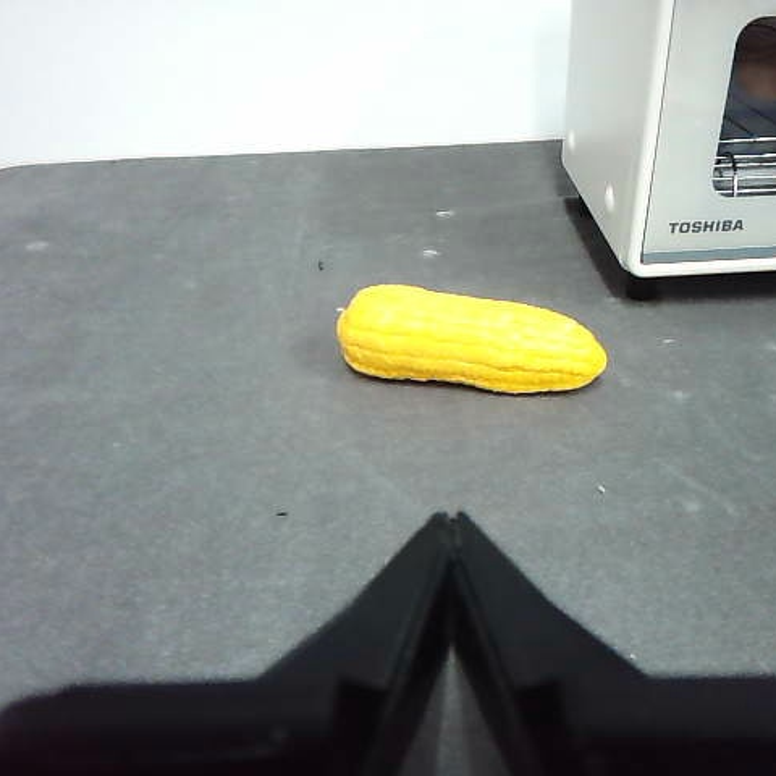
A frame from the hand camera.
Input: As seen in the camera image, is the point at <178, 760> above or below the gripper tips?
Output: Below.
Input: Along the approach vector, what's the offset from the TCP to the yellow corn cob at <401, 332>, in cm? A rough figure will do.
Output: 24 centimetres.
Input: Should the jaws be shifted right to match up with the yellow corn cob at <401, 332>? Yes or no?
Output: No.
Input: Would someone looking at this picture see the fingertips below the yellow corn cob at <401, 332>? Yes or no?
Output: Yes.
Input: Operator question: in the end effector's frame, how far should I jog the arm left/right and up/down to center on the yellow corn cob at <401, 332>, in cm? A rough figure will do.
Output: 2 centimetres to the left, 3 centimetres down.
